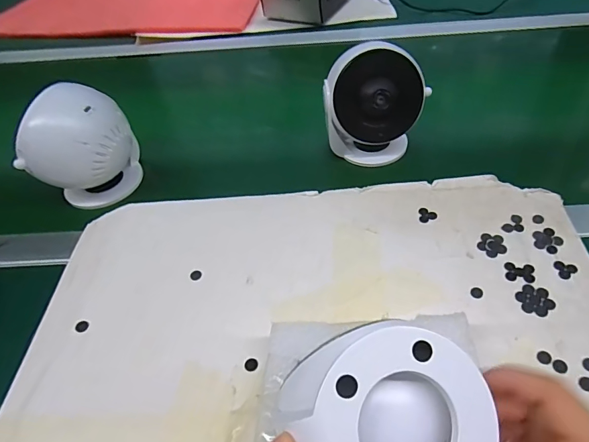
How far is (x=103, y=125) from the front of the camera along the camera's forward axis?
429 millimetres

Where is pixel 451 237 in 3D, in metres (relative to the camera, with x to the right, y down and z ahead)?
(0.154, 0.016, 0.383)

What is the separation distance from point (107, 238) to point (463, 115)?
43.42 inches

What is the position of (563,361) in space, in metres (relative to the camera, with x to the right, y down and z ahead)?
(0.205, 0.107, 0.293)

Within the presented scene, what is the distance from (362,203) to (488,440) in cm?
27.1

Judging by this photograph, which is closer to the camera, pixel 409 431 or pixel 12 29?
pixel 409 431

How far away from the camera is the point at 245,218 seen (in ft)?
1.40

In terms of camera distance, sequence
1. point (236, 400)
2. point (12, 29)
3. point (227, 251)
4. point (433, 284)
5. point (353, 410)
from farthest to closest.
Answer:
point (12, 29)
point (227, 251)
point (433, 284)
point (236, 400)
point (353, 410)

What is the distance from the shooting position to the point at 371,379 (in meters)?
0.18

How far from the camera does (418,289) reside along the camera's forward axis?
0.35 m

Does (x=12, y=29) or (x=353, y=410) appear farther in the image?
(x=12, y=29)

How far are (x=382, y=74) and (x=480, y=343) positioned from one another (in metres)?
0.28

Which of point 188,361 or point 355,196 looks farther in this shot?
point 355,196

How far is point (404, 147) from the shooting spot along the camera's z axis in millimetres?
482

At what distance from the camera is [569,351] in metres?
0.30

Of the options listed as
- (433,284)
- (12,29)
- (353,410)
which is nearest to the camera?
(353,410)

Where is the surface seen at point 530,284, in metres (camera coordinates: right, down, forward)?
(0.208, 0.056, 0.339)

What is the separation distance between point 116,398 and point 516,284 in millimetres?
340

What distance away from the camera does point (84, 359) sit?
358 millimetres

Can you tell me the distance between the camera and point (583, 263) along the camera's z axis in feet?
1.12

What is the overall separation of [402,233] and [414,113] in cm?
13.9

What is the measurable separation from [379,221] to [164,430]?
9.98 inches

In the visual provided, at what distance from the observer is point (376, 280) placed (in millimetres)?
366
